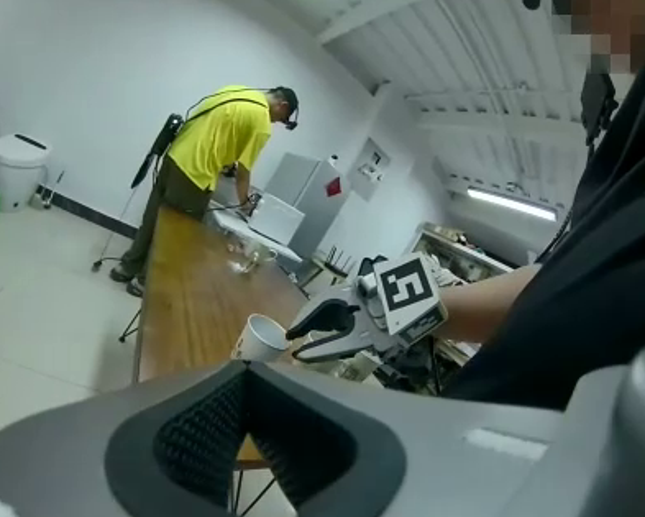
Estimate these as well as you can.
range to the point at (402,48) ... 79.2 in
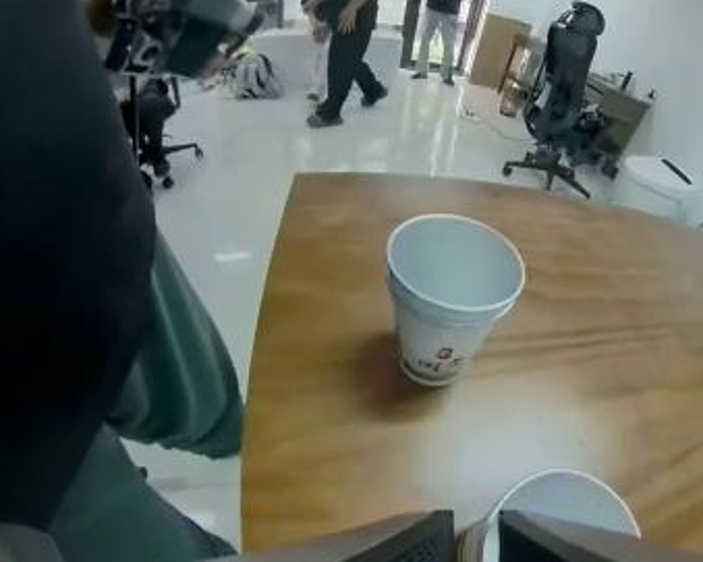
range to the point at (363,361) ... 9.2 in
